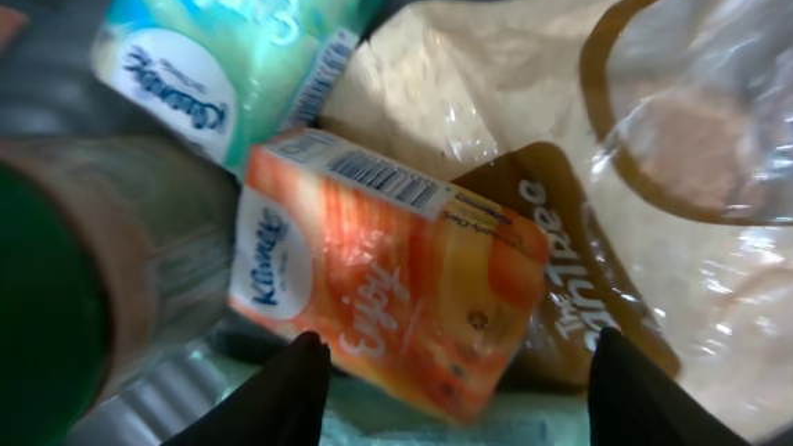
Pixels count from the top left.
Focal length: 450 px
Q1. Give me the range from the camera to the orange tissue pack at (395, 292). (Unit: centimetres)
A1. 10.4 cm

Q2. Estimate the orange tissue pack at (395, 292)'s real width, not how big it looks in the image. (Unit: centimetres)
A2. 5.4 cm

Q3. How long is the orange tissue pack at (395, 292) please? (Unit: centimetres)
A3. 7.6 cm

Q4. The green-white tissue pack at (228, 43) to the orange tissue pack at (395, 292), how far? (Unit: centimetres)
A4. 7.4 cm

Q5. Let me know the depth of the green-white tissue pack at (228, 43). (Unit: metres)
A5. 0.112 m

